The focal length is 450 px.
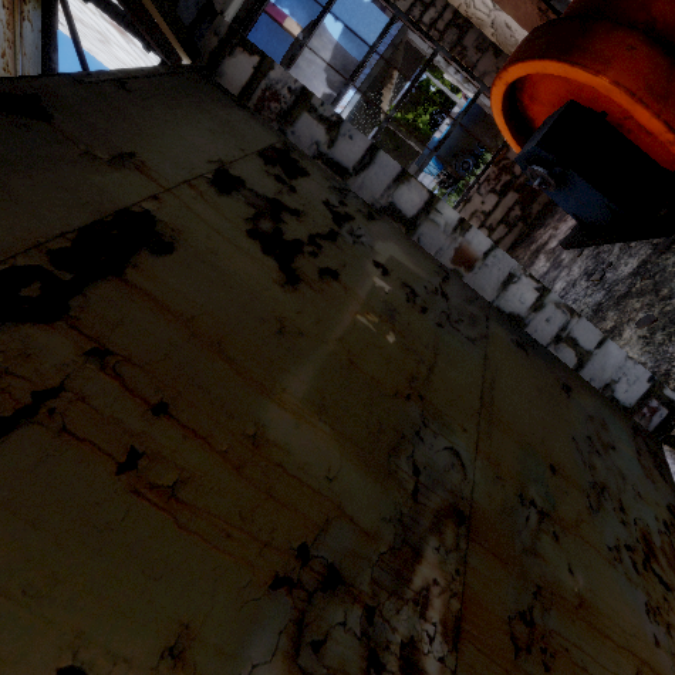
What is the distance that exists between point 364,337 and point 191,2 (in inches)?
79.7

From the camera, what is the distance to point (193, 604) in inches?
37.2

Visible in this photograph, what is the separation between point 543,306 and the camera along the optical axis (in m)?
2.99

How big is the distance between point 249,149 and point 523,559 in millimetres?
2295

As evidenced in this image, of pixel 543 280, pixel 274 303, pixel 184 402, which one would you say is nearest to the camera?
pixel 184 402

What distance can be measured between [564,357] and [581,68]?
3208 millimetres

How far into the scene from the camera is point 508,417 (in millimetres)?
2183

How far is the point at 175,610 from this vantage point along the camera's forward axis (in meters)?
0.92

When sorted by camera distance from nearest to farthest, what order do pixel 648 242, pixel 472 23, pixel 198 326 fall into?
pixel 198 326
pixel 648 242
pixel 472 23

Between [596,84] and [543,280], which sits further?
[543,280]

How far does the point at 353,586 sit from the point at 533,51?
5.60 m

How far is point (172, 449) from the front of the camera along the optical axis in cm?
115

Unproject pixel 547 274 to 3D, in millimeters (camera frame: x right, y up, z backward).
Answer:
(3102, 895, -6831)

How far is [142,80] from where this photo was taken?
2320mm

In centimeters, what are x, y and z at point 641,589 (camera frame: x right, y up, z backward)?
(130, -108, -188)

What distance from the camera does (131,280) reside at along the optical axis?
1.45m

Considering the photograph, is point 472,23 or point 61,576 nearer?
point 61,576

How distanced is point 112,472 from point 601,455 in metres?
2.46

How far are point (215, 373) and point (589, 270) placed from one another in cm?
571

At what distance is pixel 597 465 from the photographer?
93.3 inches

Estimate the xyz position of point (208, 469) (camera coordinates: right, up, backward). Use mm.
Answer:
(-340, -350, -1169)

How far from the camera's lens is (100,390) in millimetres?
1151

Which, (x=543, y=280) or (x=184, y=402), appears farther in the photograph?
(x=543, y=280)
